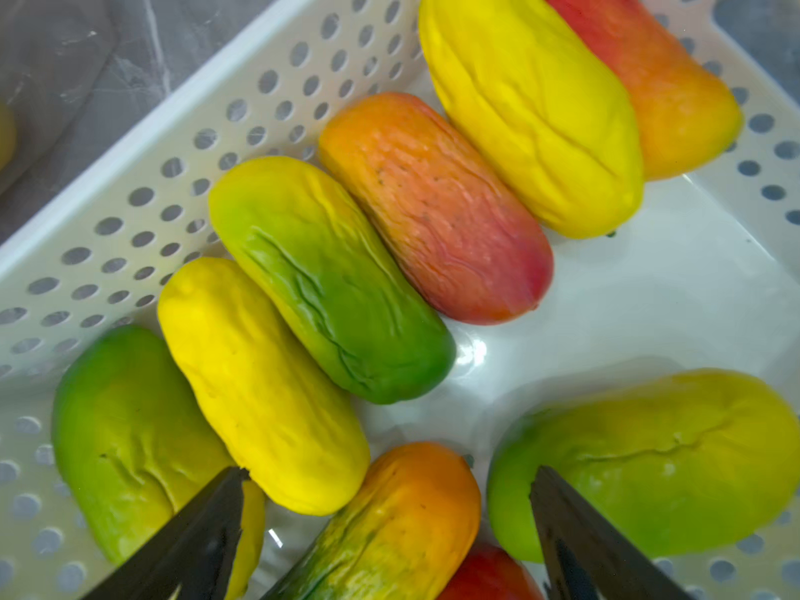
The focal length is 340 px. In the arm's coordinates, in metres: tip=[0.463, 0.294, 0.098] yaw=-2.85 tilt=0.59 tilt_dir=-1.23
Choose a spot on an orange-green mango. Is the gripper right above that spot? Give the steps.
Orange-green mango: at (401, 513)
Where the gripper would land: (394, 420)
Offset right in the picture ≈ 0.004 m
Offset up in the picture ≈ -0.022 m
Picture right, in the arm's axes = (cos(yaw), sin(yaw)) = (cos(-2.85), sin(-2.85)) = (-0.958, -0.287)
Picture up, in the arm's axes = (-sin(yaw), cos(yaw)) = (0.287, -0.958)
Move = offset right × picture right + offset up × picture up = 0.004 × (-0.958, -0.287) + (-0.022) × (0.287, -0.958) = (-0.010, 0.020) m
Target = tip + move = (0.463, 0.294) + (-0.010, 0.020) = (0.453, 0.314) m
Distance to move = √((-0.010)² + 0.020²) = 0.022 m
Lined up (within 0.02 m)? 0.022 ≥ 0.02, so no
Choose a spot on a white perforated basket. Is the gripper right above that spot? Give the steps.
White perforated basket: at (74, 271)
Where the gripper would land: (394, 420)
Offset right in the picture ≈ -0.116 m
Offset up in the picture ≈ 0.061 m
Picture right, in the arm's axes = (cos(yaw), sin(yaw)) = (cos(-2.85), sin(-2.85)) = (-0.958, -0.287)
Picture up, in the arm's axes = (-sin(yaw), cos(yaw)) = (0.287, -0.958)
Move = offset right × picture right + offset up × picture up = -0.116 × (-0.958, -0.287) + 0.061 × (0.287, -0.958) = (0.129, -0.025) m
Target = tip + move = (0.463, 0.294) + (0.129, -0.025) = (0.592, 0.269) m
Distance to move = √(0.129² + (-0.025)²) = 0.131 m
Lined up (within 0.02 m)? 0.131 ≥ 0.02, so no
